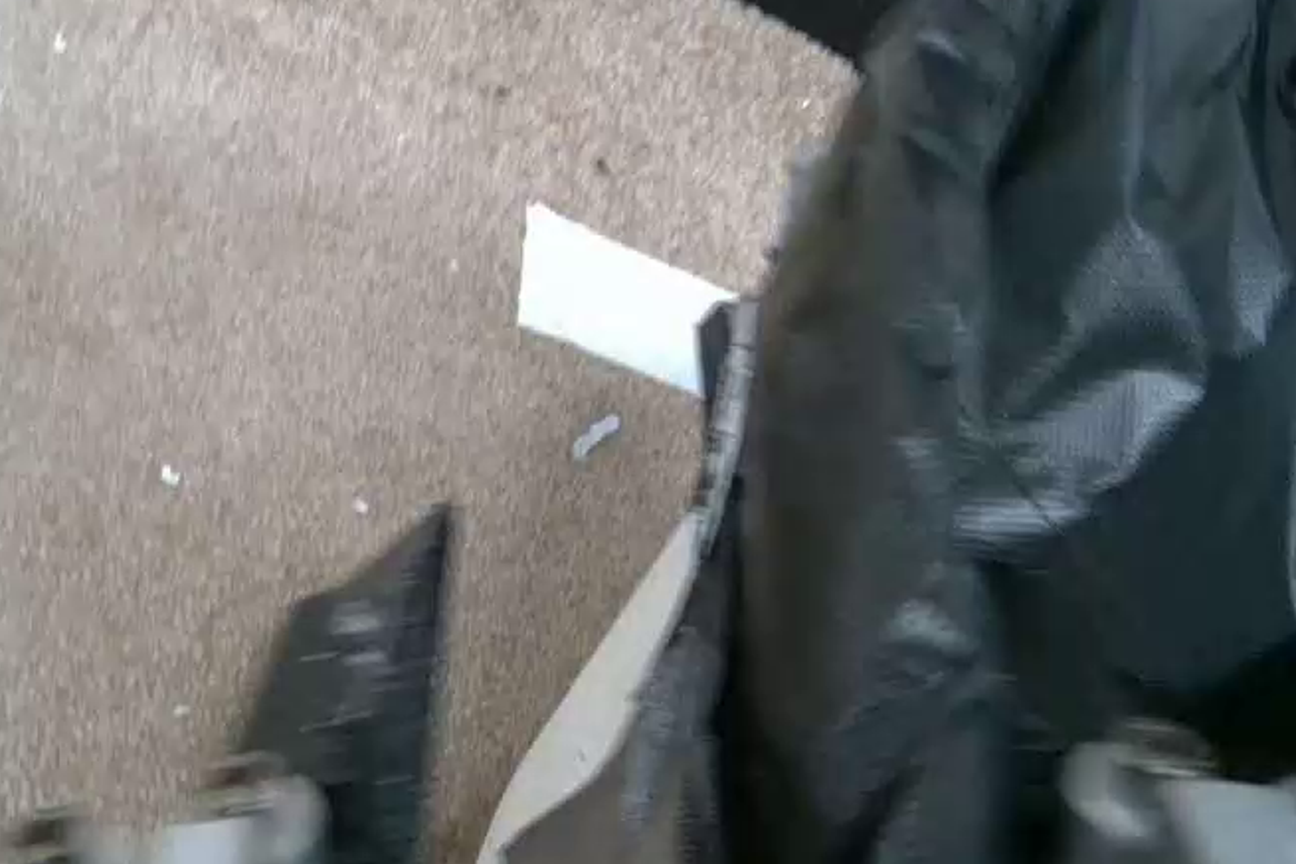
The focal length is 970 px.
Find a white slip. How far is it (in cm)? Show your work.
Position in the image: (614, 301)
Edge pixels: (590, 354), (632, 249)
Apparent size = √((632 − 590)² + (354 − 249)²) = 113 px
Real size ≈ 5.0 cm
Distance = focal length × real size / apparent size = 970 × 5.0 / 113 = 42.9 cm
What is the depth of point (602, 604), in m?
0.39
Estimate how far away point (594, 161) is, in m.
0.47
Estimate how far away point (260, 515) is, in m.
0.35
